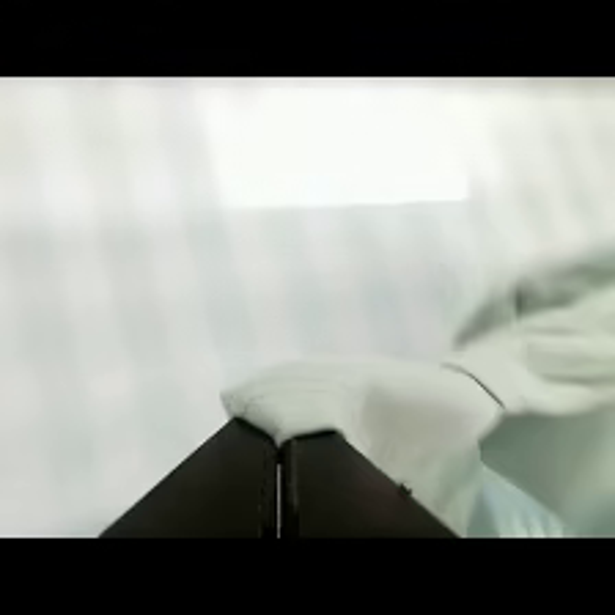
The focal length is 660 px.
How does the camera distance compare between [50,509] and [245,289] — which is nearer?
[50,509]

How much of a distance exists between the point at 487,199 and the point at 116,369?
0.444m

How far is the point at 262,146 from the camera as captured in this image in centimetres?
64.7

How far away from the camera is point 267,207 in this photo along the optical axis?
63.1 cm

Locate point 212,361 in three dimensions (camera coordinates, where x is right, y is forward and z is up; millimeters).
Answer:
(-63, 566, -37)

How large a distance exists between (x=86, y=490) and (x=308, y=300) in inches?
9.99

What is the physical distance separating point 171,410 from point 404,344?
231mm

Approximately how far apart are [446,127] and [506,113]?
96 mm

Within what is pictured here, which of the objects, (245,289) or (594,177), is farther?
(594,177)

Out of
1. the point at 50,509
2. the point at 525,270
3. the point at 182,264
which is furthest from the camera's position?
the point at 525,270

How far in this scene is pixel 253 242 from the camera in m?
0.615

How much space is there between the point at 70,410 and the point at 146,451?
6.8 centimetres

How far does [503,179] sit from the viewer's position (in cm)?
74.7

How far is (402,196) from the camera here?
2.261 feet

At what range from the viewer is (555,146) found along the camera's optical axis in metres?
0.794

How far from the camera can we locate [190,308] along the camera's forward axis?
22.64 inches

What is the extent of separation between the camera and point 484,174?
2.428 ft

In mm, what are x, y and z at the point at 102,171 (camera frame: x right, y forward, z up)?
(-162, 583, 130)

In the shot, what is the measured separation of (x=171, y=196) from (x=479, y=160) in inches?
14.13

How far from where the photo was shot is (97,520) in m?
0.499

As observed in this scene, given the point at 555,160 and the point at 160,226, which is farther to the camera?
the point at 555,160

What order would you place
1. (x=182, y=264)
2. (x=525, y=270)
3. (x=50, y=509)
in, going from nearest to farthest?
(x=50, y=509)
(x=182, y=264)
(x=525, y=270)

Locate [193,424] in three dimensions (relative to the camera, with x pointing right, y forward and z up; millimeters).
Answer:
(-76, 544, -87)
